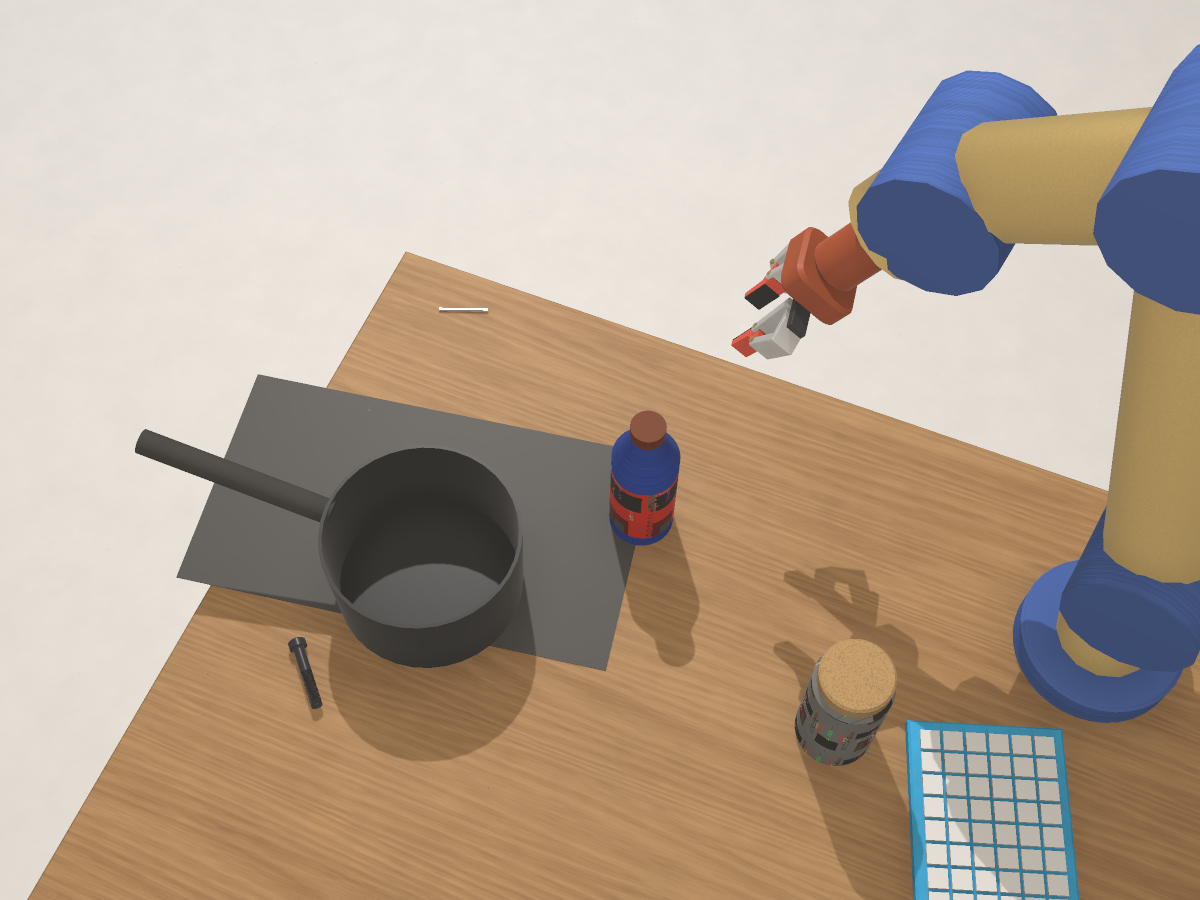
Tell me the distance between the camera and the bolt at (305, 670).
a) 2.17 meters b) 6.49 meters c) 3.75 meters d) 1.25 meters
d
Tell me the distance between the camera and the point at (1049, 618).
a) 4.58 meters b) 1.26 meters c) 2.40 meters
b
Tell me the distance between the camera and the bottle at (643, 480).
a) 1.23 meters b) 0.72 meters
a
